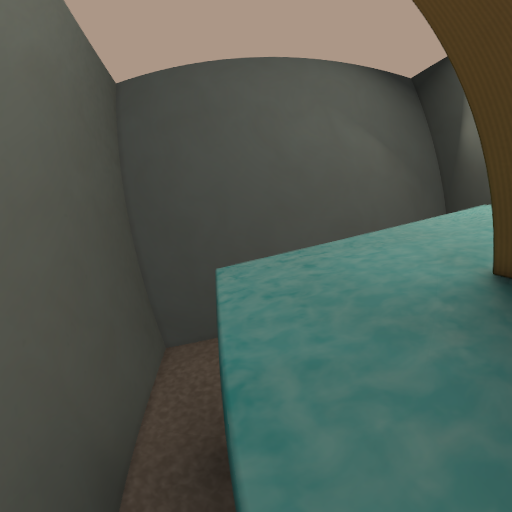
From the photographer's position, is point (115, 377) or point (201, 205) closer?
point (115, 377)

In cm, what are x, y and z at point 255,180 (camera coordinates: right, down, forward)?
(-0.4, -61.0, 181.1)

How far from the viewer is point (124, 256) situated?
4.791 feet

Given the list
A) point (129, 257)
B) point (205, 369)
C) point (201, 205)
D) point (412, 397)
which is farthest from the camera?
point (201, 205)

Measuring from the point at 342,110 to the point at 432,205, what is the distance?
155.7 cm

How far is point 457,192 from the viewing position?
1995 mm

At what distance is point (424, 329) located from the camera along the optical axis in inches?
7.43

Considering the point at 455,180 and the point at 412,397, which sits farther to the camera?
the point at 455,180

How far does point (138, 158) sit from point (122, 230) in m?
0.620

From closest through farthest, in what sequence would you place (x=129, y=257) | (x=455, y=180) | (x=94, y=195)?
(x=94, y=195) → (x=129, y=257) → (x=455, y=180)

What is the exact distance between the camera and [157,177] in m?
1.669

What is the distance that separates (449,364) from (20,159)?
1.167 meters

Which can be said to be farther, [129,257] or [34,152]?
[129,257]

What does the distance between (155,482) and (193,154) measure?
2.090m

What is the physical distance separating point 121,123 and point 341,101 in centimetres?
207.1

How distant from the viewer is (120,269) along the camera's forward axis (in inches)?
53.11

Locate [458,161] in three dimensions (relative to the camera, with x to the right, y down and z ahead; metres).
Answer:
(2.388, -1.114, 1.838)

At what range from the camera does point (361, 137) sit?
1930 mm

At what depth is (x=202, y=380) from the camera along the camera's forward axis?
1.330 m

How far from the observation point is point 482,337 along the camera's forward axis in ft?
0.442

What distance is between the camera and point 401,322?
21.7 cm

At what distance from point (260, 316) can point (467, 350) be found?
0.268 metres

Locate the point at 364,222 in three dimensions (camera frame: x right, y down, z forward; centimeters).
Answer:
(103.4, -31.9, 203.4)
